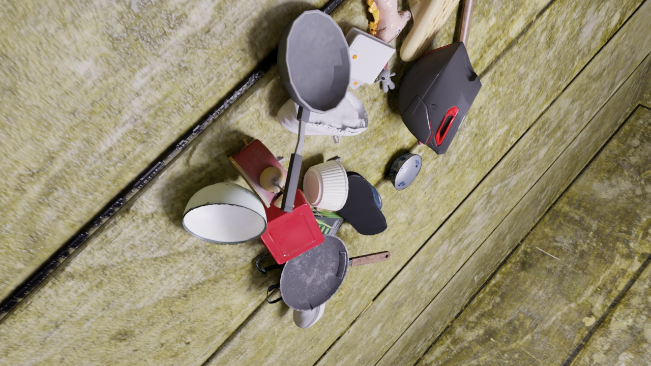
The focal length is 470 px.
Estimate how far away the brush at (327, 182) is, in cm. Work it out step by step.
Opposite edges: (331, 159), (331, 211)
True size parallel to the image plane ≈ 12.4 cm
Size in the image = 211 - 159 = 52 px
Depth = focal length × true size / size in the image = 470 × 12.4 / 52 = 112.1 cm
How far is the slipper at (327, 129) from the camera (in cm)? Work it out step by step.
Opposite edges: (280, 124), (366, 112)
True size parallel to the image plane ≈ 17.7 cm
Size in the image = √((366 - 280)² + (124 - 112)²) = 87 px
Depth = focal length × true size / size in the image = 470 × 17.7 / 87 = 95.6 cm
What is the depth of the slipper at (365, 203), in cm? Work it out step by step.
Opposite edges: (347, 172), (382, 231)
True size parallel to the image plane ≈ 18.0 cm
Size in the image = √((382 - 347)² + (231 - 172)²) = 69 px
Depth = focal length × true size / size in the image = 470 × 18.0 / 69 = 122.6 cm
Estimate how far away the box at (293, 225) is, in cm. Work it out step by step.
Opposite edges: (262, 242), (313, 214)
True size parallel to the image plane ≈ 12.7 cm
Size in the image = √((313 - 262)² + (242 - 214)²) = 58 px
Depth = focal length × true size / size in the image = 470 × 12.7 / 58 = 102.9 cm
